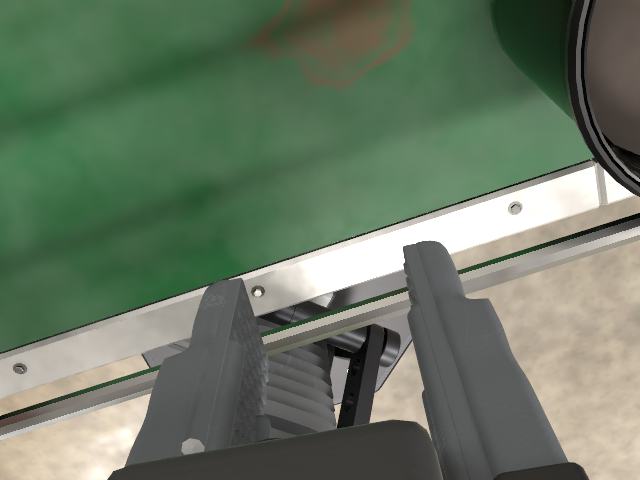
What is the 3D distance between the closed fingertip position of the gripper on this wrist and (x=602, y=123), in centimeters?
16.9

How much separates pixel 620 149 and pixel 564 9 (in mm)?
80

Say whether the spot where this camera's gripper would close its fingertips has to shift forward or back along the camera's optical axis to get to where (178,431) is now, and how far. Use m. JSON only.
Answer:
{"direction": "back", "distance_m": 0.052}

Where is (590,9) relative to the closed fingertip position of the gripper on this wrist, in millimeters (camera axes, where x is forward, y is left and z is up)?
(49, -90, 97)

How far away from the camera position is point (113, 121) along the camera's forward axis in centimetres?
37.2

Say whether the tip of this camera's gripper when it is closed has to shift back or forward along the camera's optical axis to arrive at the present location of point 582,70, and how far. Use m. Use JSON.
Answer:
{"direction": "forward", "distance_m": 0.058}

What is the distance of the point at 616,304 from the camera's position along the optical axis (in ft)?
4.462

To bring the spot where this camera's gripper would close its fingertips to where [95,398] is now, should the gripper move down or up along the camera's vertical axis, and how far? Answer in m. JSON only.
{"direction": "down", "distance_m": 0.057}

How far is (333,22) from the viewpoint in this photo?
0.353 m

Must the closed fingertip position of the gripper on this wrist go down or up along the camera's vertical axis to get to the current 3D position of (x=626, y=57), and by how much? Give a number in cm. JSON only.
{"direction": "up", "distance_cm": 9.1}

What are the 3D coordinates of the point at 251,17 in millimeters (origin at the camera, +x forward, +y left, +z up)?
(350, 40, 130)

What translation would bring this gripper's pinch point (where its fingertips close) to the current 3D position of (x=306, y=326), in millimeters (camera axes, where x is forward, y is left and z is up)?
(116, 9, -22)

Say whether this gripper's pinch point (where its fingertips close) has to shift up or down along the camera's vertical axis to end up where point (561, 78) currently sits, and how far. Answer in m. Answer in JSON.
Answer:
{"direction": "up", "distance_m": 0.084}

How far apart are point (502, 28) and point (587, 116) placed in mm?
131

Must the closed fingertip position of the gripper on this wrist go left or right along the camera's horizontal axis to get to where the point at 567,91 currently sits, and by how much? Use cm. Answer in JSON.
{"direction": "right", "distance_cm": 9.0}

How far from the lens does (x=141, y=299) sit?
43.0 cm

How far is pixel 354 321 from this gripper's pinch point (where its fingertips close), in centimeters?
11.6

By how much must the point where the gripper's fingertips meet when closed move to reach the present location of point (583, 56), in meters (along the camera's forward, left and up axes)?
(0.056, -0.091, 0.083)

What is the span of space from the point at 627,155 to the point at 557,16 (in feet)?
0.243

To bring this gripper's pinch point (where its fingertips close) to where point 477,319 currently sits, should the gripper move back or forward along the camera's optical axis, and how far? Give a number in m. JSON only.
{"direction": "back", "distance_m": 0.042}
